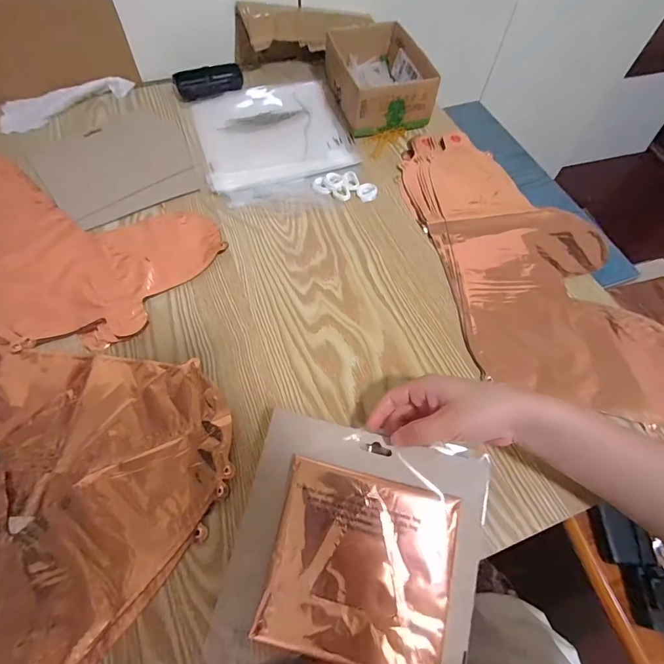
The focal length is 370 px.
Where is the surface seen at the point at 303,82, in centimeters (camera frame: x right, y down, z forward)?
(-4.9, -42.4, 62.2)

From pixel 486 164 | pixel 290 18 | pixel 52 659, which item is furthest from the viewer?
pixel 290 18

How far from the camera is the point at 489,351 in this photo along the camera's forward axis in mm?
406

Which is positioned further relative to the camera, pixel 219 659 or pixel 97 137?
pixel 97 137

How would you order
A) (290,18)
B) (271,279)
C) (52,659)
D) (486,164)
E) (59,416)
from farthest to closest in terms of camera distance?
(290,18)
(486,164)
(271,279)
(59,416)
(52,659)

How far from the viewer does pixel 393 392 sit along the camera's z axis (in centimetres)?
33.6

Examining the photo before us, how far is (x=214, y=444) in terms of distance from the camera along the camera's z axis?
34.2 cm

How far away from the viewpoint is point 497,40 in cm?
86.7

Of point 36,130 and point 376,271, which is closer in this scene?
point 376,271

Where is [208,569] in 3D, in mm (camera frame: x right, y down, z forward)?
(-101, 194, 303)

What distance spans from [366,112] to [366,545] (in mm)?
547

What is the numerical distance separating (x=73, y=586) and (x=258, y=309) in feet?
0.95

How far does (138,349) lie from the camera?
392 mm

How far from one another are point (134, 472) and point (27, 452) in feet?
0.34

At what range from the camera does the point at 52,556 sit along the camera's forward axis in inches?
11.96

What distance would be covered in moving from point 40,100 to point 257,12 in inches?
14.97

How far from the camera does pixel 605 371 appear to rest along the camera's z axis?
0.40 metres

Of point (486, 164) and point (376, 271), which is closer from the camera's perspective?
point (376, 271)

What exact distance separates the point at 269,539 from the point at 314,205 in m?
0.40

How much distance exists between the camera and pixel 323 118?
576 mm

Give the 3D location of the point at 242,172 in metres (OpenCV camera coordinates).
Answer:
(-0.128, -0.229, 0.523)

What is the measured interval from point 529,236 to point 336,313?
0.26 m

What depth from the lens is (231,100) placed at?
1.992 ft
